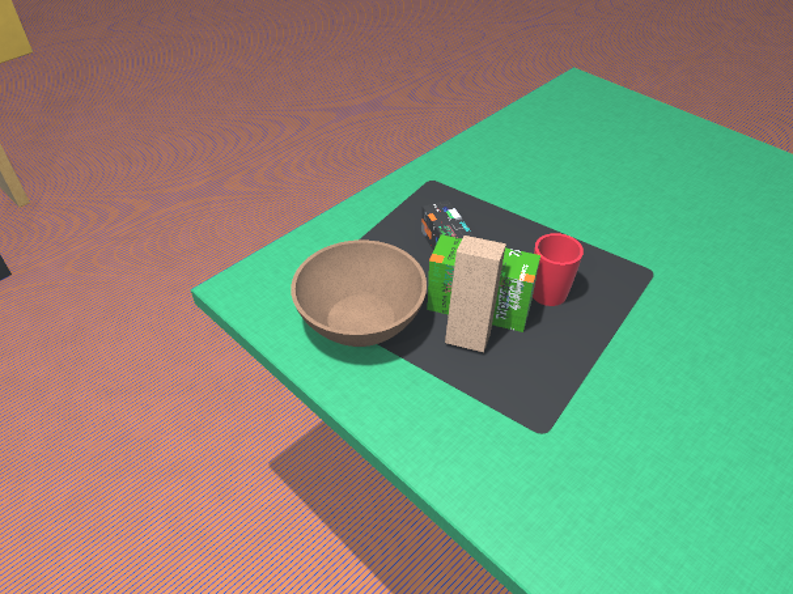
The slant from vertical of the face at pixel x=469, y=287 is 11 degrees.
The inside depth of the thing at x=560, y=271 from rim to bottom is 2.6 in.
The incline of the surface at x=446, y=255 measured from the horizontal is 0 degrees.
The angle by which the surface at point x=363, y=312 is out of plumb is 90 degrees.
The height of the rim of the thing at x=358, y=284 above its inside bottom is 2.3 in.
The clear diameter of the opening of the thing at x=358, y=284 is 5.7 in.
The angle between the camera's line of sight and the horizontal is 45 degrees.
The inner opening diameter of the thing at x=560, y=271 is 1.9 in.
